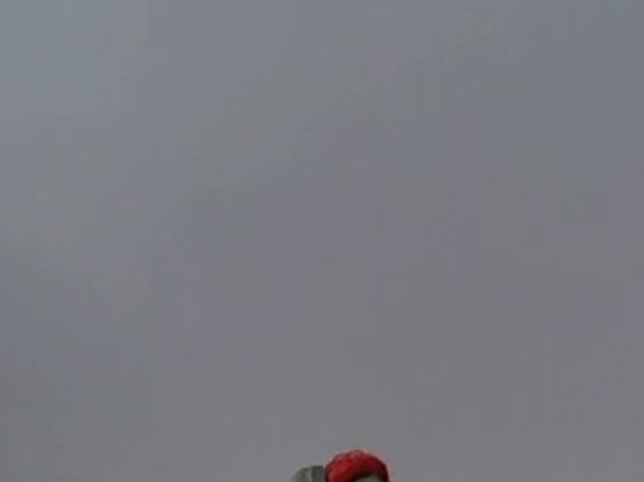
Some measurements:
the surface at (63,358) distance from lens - 82.9 cm
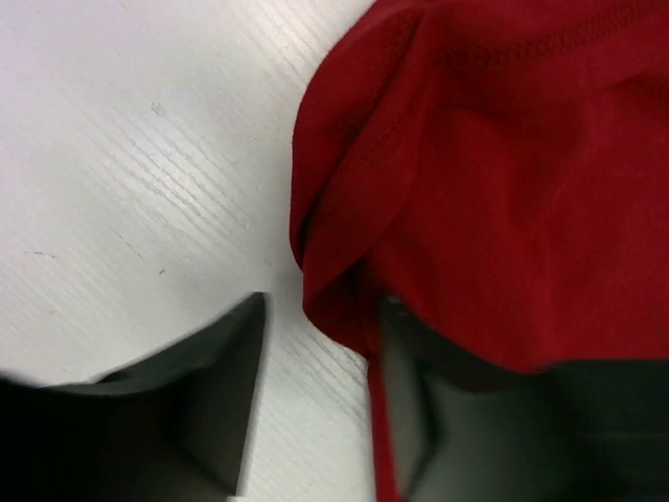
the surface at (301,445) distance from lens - 18.2 cm
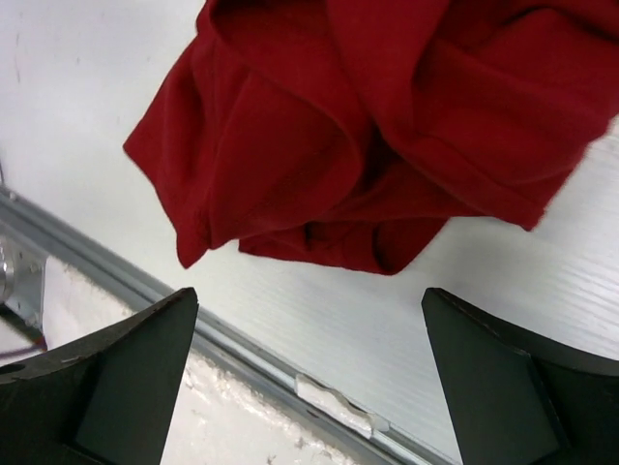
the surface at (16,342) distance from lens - 40.7 cm
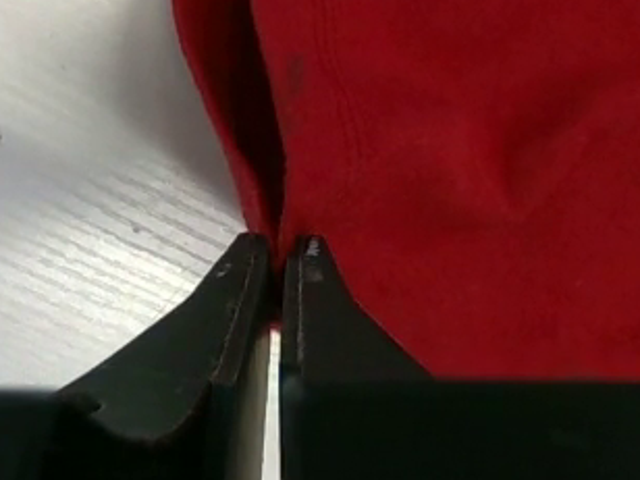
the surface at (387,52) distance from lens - 20.3 cm
